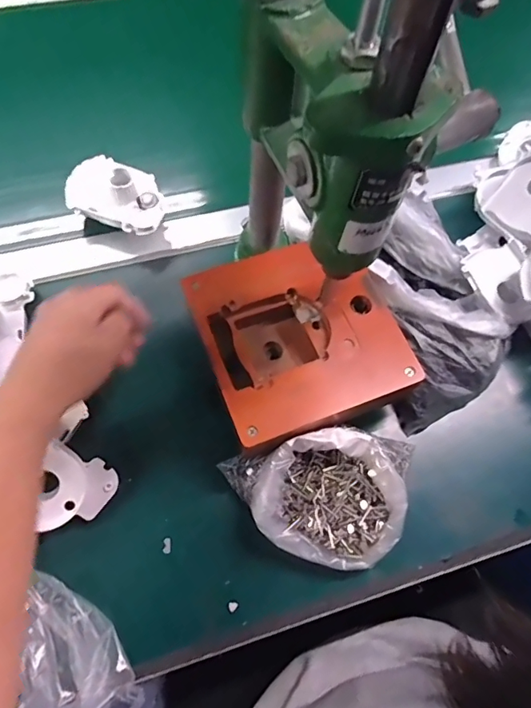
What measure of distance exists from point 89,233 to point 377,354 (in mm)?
331

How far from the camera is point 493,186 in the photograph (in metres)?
0.477

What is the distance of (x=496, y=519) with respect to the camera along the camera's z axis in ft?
1.305

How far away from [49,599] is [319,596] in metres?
0.198

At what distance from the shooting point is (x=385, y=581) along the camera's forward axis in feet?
1.220

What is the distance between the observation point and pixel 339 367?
37.4 cm

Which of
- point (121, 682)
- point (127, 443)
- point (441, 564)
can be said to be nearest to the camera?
point (121, 682)

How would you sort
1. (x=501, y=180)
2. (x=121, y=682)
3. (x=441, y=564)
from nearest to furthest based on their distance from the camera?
(x=121, y=682)
(x=441, y=564)
(x=501, y=180)

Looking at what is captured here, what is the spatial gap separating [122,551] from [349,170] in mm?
316

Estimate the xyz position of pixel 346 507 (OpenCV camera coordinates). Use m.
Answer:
(0.063, 0.119, 0.368)

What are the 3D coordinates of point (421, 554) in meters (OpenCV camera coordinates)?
(0.125, 0.160, 0.380)

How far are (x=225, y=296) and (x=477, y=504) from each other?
27.4 centimetres

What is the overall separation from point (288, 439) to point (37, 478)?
0.171 metres

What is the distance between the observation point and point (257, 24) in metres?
0.254

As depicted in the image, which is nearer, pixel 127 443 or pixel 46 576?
pixel 46 576

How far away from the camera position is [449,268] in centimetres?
46.3

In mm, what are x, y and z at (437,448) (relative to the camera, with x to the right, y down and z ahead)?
(152, 84, 422)

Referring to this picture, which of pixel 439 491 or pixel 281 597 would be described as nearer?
pixel 281 597

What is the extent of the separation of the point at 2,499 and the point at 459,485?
346 mm

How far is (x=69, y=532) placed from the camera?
366mm

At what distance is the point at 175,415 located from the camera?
434 mm

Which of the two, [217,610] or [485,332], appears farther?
[485,332]

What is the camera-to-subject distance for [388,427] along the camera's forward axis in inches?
17.03
